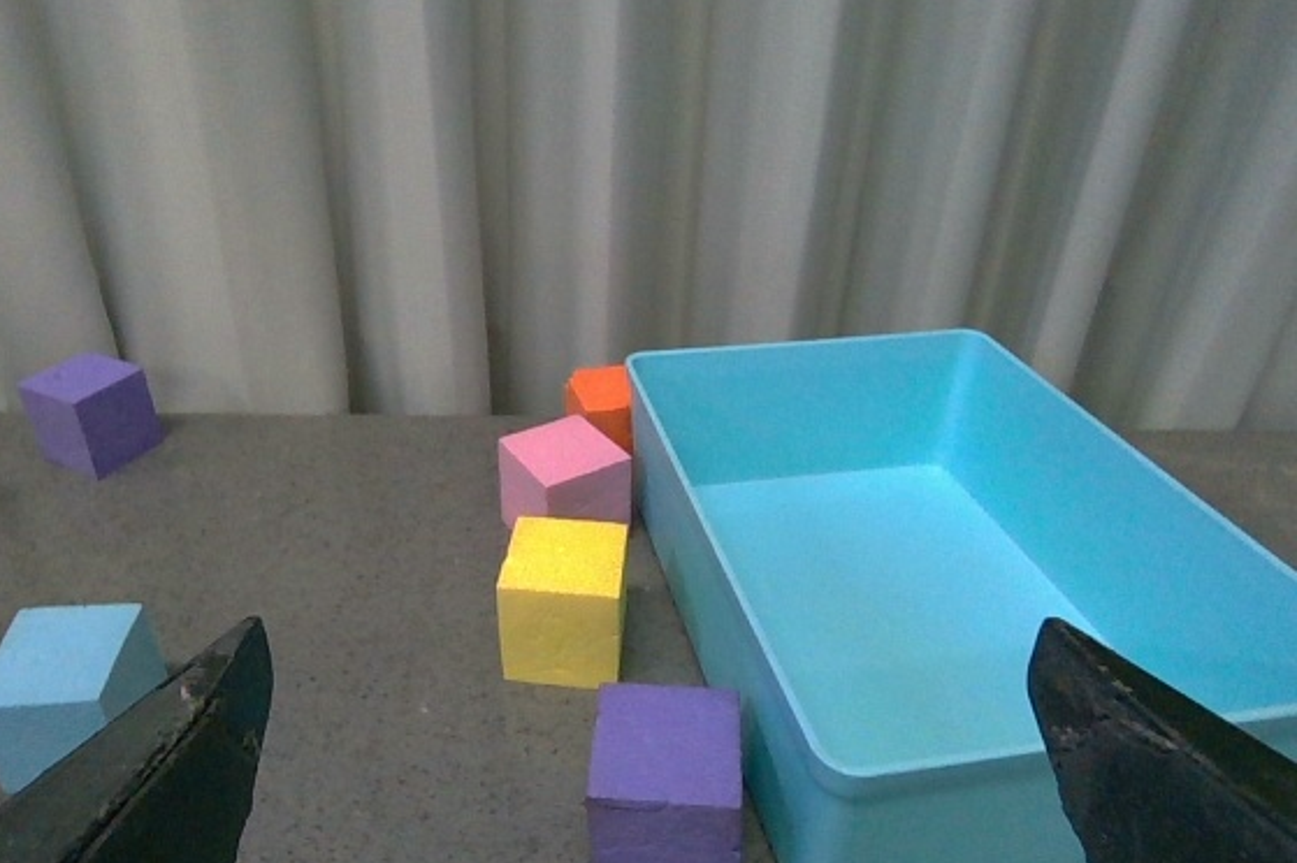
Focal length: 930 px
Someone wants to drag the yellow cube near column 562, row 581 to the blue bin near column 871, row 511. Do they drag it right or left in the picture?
right
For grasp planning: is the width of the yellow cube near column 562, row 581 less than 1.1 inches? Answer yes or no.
no
